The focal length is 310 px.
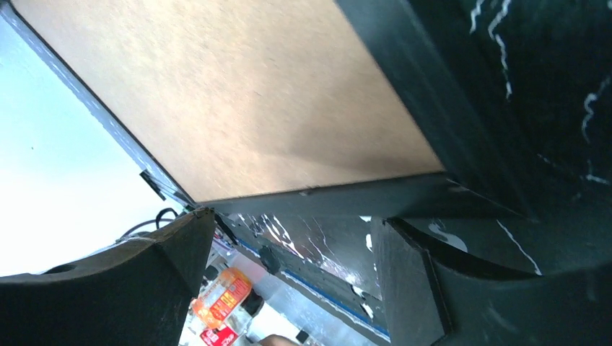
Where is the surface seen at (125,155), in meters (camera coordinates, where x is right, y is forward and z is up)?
(-0.429, 0.738, 0.050)

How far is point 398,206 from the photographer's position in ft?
0.44

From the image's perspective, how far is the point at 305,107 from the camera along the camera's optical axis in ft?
0.42

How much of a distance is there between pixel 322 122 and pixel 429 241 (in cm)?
6.1

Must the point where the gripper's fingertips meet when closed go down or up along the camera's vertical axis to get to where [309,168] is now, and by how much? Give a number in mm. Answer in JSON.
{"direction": "up", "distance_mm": 22}

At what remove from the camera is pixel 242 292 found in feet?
2.75

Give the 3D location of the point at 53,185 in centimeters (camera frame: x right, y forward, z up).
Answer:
(-53.6, 65.6, -2.0)

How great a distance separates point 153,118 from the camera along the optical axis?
0.31 metres

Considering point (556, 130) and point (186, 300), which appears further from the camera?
point (186, 300)

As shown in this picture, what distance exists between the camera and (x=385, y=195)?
0.13 m

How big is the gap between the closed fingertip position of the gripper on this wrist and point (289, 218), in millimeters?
95

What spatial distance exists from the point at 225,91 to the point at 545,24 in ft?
0.46

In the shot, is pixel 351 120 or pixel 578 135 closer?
pixel 578 135

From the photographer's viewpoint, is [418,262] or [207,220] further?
[207,220]

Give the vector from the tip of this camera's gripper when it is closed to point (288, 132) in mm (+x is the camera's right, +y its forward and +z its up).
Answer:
(-1, 3, 39)

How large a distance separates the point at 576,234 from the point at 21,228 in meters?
0.86

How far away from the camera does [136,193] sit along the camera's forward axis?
76.9 centimetres

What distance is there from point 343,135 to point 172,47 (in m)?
0.11

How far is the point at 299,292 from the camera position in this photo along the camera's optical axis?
0.44m

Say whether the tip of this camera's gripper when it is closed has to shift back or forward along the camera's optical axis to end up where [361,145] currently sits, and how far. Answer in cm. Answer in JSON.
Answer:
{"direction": "back", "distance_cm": 2.6}

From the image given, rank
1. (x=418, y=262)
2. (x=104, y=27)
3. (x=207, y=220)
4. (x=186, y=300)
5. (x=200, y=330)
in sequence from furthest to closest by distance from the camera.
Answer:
(x=200, y=330) → (x=104, y=27) → (x=207, y=220) → (x=186, y=300) → (x=418, y=262)

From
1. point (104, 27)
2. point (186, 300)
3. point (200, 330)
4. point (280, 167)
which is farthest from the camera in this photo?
point (200, 330)

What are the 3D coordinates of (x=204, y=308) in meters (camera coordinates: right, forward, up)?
(-0.259, 0.791, -0.338)

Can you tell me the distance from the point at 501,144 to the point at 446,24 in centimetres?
3.5

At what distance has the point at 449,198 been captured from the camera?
0.11 m

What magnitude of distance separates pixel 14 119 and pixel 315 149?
2.416 ft

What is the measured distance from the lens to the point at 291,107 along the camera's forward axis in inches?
5.32
